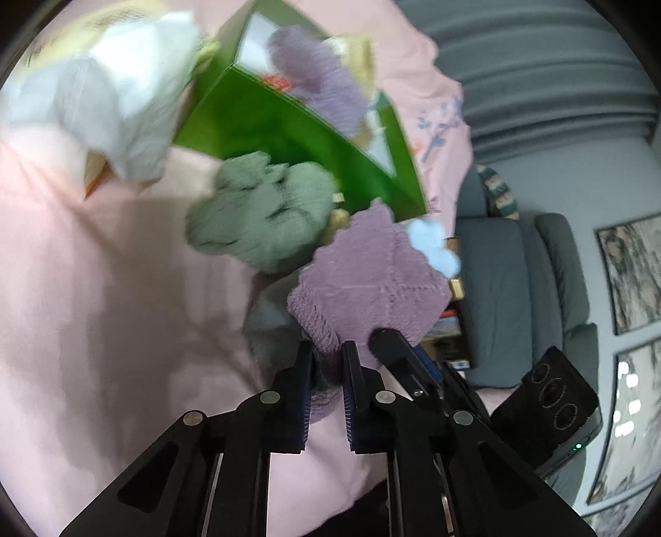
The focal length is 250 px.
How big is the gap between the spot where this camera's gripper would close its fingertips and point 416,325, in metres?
0.050

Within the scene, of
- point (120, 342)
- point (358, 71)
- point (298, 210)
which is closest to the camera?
point (120, 342)

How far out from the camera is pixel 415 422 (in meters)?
0.065

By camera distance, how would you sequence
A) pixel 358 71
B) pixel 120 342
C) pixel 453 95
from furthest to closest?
pixel 453 95
pixel 358 71
pixel 120 342

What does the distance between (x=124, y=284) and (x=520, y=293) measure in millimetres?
1082

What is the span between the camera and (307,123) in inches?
4.93

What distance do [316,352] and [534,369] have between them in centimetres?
16.9

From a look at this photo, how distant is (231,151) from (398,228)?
11.5cm

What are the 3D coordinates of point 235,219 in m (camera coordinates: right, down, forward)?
(-0.046, -0.031, 0.117)

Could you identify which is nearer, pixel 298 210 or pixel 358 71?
pixel 298 210

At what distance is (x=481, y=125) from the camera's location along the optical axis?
94.6 centimetres

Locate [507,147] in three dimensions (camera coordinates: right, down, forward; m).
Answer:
(1.011, -0.761, 1.018)

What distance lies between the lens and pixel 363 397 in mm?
80

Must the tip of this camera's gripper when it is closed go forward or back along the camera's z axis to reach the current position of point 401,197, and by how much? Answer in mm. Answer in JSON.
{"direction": "forward", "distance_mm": 101}

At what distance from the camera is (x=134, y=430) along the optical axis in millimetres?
74

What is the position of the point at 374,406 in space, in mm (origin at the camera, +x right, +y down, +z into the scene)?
(15, 40, 75)

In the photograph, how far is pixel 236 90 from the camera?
0.092 m

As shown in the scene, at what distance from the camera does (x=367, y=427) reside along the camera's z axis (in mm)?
68

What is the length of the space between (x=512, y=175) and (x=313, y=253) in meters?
1.555

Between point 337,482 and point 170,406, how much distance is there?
6.00 inches

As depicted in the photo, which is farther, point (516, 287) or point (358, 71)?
point (516, 287)

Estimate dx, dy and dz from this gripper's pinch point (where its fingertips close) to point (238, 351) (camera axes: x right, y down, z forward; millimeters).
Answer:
(-50, 4, 3)

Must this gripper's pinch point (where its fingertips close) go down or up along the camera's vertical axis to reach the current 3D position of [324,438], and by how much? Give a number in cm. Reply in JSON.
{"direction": "down", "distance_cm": 8.2}

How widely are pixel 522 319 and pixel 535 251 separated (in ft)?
1.033

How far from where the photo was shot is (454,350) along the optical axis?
0.921 feet

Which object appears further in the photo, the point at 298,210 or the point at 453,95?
the point at 453,95

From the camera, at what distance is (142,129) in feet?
0.237
